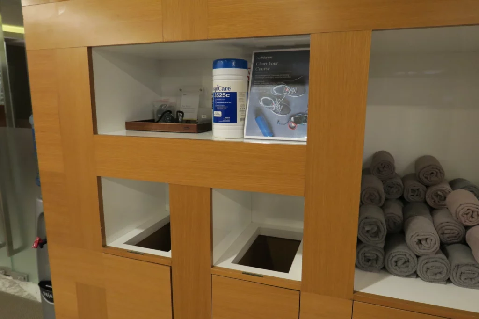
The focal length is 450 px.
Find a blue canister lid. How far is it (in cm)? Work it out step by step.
Pixel: (230, 63)
Opposite edges: (213, 63), (247, 63)
Span in pixels = 247 - 213 = 34 px
Actual span ≈ 10.6 cm
Depth = focal length · actual span / span in pixels = 450 · 10.6 / 34 = 140.3 cm
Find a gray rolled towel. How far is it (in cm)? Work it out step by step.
Pixel: (420, 229)
Opposite edges: (412, 202), (427, 254)
Span in pixels = √((427 - 412)² + (254 - 202)²) = 54 px
Actual span ≈ 16.0 cm
Depth = focal length · actual span / span in pixels = 450 · 16.0 / 54 = 133.3 cm
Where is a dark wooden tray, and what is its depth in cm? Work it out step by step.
Pixel: (166, 126)
Opposite edges: (124, 125), (211, 127)
Span in pixels = √((211 - 124)² + (127 - 125)²) = 87 px
Actual span ≈ 31.1 cm
Depth = focal length · actual span / span in pixels = 450 · 31.1 / 87 = 160.9 cm
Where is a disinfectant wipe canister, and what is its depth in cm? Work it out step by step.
Pixel: (228, 97)
Opposite edges: (228, 137), (231, 59)
Span in pixels = √((231 - 228)² + (137 - 59)²) = 78 px
Actual span ≈ 24.5 cm
Depth = focal length · actual span / span in pixels = 450 · 24.5 / 78 = 141.3 cm
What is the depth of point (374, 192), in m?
1.446
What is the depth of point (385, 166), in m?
1.537
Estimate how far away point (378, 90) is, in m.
1.629
